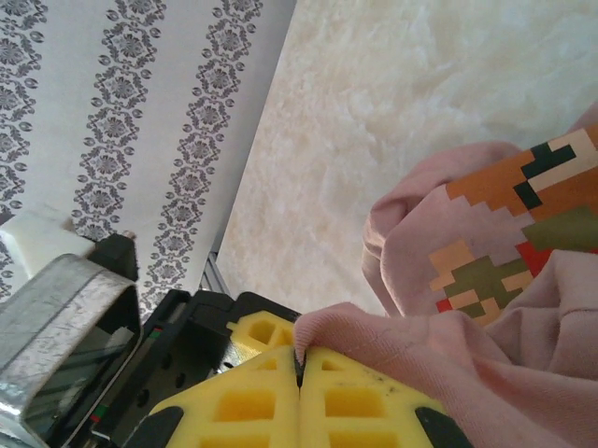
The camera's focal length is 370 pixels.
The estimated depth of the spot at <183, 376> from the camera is 6.3in.
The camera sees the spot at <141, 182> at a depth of 23.6in.
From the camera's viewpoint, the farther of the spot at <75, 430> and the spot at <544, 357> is the spot at <544, 357>.
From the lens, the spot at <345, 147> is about 15.0in away.
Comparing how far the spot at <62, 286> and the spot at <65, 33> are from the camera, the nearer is the spot at <62, 286>.
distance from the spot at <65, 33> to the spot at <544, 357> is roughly 24.2in
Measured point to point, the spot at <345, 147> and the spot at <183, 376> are 11.2in apart.
